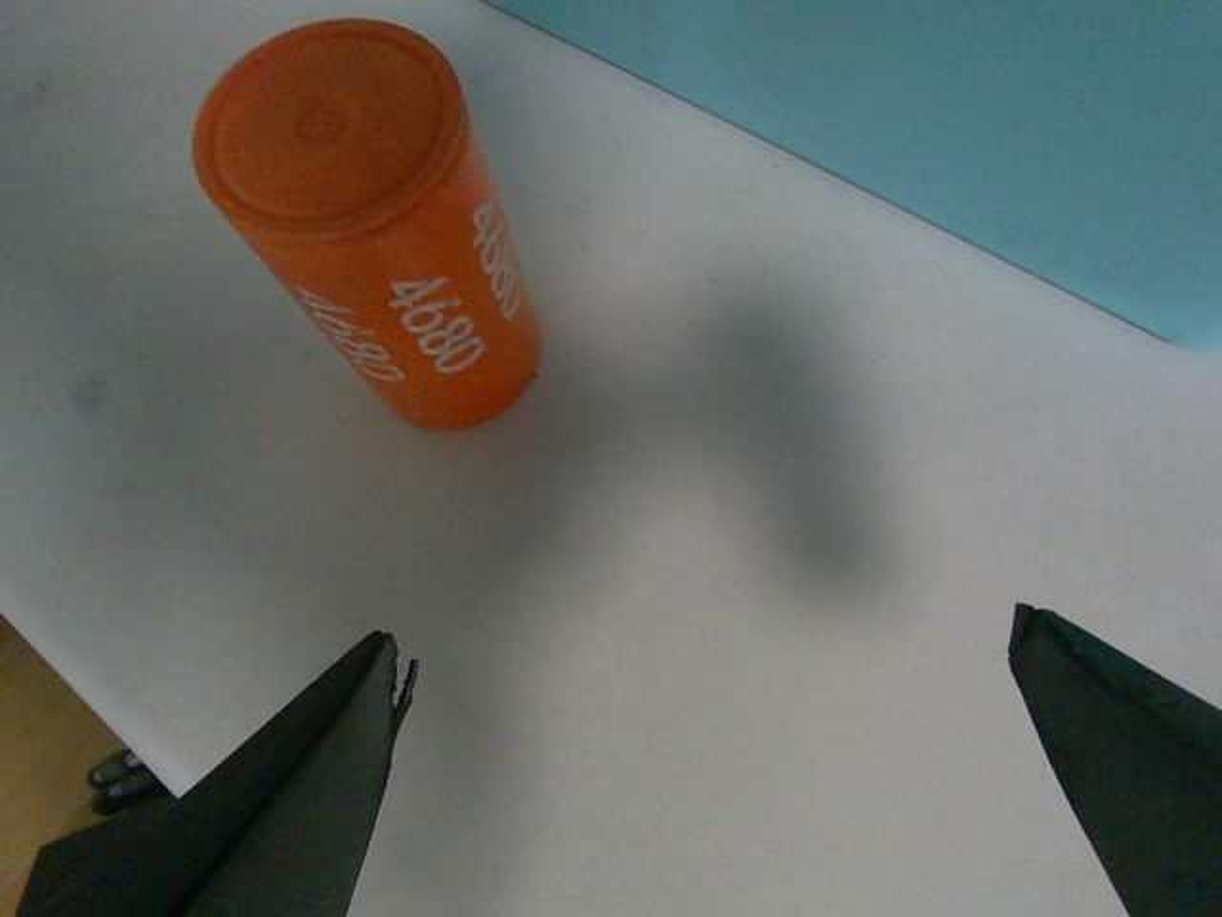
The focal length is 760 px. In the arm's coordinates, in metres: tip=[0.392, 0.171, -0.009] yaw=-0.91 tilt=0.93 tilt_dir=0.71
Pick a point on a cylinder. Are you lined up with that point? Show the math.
Cylinder: pixel (371, 220)
Spot straight below the gripper: (667, 699)
Error right in the image ≈ -0.046 m
Error up in the image ≈ 0.063 m
Image right, in the arm's axes = (cos(yaw), sin(yaw)) = (cos(-0.91), sin(-0.91)) = (0.614, -0.790)
Image up, in the arm's axes = (-sin(yaw), cos(yaw)) = (0.790, 0.614)
Move = error right · image right + error up · image up = -0.046 · (0.614, -0.790) + 0.063 · (0.790, 0.614) = (0.022, 0.075) m
Goal = tip + move = (0.392, 0.171) + (0.022, 0.075) = (0.414, 0.246) m
Length of the move = √(0.022² + 0.075²) = 0.078 m
Lined up (within 0.02 m)? 0.078 ≥ 0.02, so no
